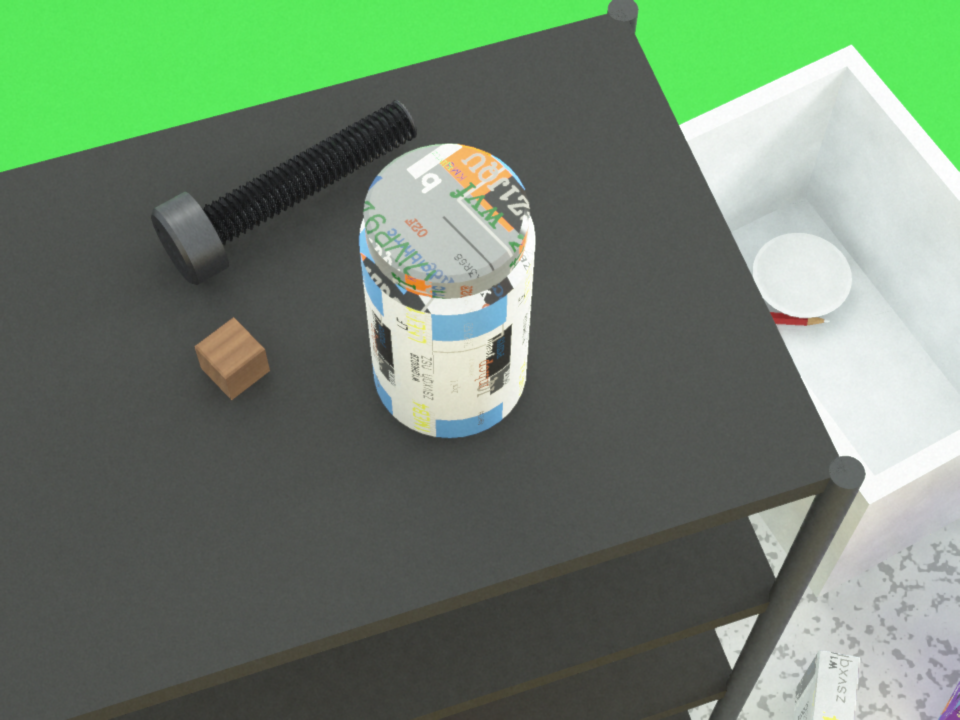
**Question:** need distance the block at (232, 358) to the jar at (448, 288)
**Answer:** 5.5 inches.

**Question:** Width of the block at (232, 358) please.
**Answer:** 1.0 inches.

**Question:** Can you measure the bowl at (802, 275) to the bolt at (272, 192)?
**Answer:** 25.6 inches.

